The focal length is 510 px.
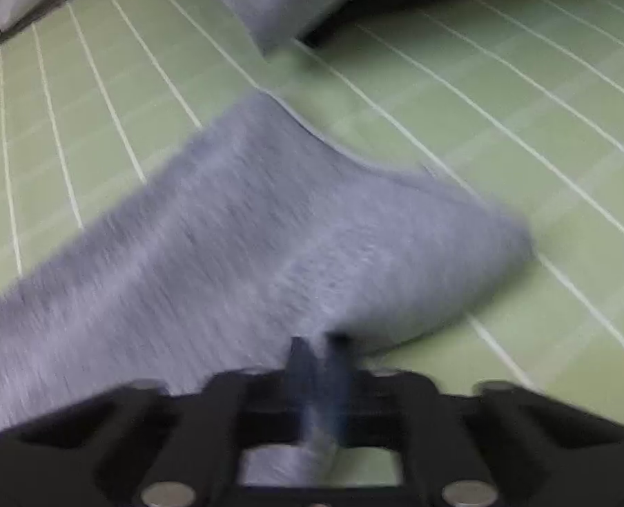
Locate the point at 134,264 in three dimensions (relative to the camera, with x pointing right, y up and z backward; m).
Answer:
(-0.072, -0.005, -0.200)

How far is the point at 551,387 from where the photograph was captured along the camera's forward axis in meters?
0.150

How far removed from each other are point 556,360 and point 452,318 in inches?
1.54

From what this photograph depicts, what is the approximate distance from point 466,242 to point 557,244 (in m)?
0.040

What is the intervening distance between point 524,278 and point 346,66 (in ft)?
0.488

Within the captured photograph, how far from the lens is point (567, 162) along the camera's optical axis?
0.199 m

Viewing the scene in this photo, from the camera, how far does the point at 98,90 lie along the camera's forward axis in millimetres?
292

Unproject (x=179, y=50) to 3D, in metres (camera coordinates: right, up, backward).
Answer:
(-0.085, 0.127, -0.299)

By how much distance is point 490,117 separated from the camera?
0.221m

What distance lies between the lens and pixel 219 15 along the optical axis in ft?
1.035

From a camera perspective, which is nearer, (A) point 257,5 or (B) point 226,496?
(B) point 226,496

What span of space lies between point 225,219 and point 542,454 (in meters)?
0.160

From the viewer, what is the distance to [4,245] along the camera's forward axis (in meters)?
0.230

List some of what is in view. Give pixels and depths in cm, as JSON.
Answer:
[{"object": "sweatpants", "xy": [242, 237], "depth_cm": 19.8}]

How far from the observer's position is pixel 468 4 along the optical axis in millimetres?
277

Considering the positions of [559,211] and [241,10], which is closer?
[559,211]

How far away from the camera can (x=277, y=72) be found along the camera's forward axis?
0.265 m

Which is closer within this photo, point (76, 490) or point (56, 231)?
point (76, 490)
